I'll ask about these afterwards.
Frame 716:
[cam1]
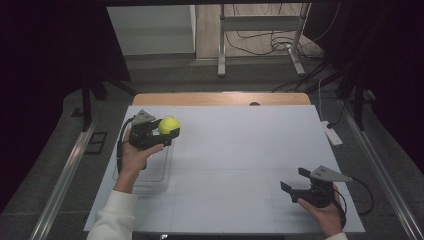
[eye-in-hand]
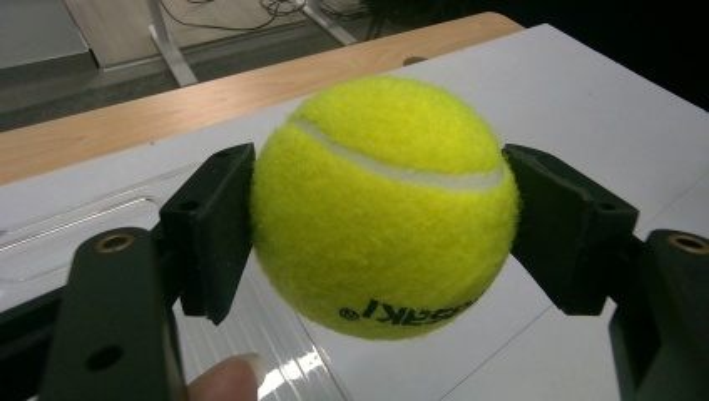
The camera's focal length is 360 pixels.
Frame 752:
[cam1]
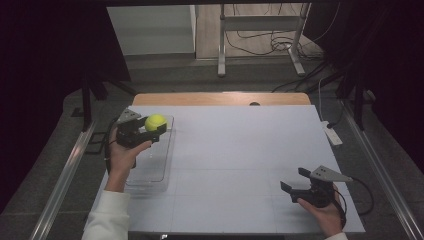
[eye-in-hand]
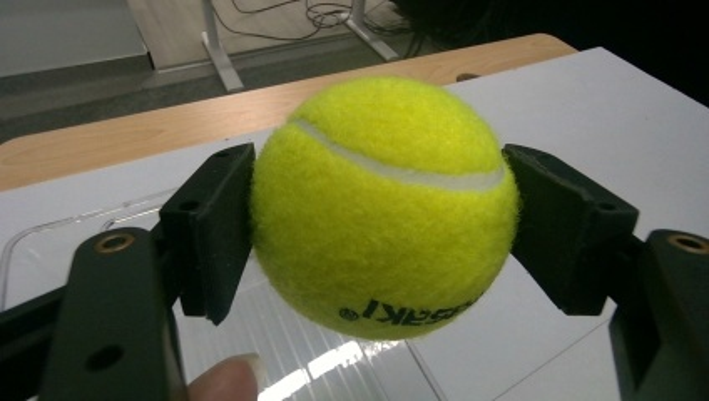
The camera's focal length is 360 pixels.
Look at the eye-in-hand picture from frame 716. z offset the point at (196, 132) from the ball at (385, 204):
262 mm.
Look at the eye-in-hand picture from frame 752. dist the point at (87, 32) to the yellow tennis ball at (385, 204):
1851 mm.
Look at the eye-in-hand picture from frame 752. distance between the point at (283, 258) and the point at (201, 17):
2250 mm.
